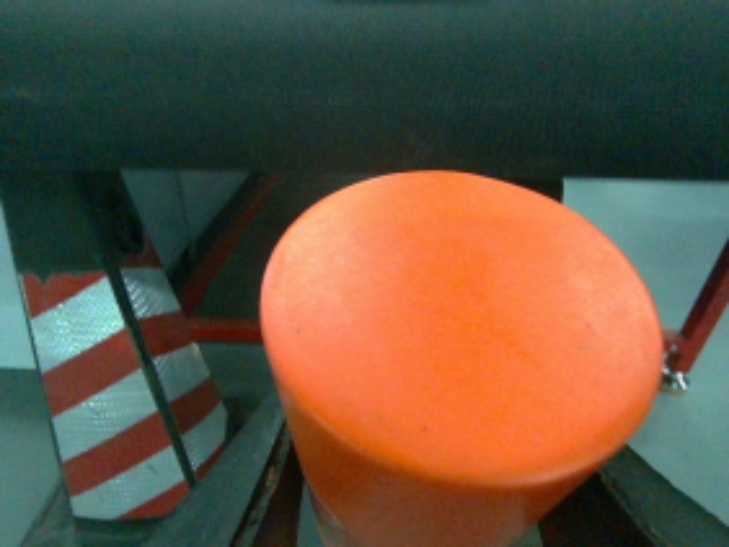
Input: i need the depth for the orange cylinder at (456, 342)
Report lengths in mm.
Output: 57
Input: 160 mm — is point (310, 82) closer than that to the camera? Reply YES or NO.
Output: NO
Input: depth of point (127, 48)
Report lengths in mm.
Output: 199
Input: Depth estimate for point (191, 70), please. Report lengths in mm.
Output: 202
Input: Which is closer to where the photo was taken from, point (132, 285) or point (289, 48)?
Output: point (289, 48)
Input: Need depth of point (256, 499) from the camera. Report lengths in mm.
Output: 65
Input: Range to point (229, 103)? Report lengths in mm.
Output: 207
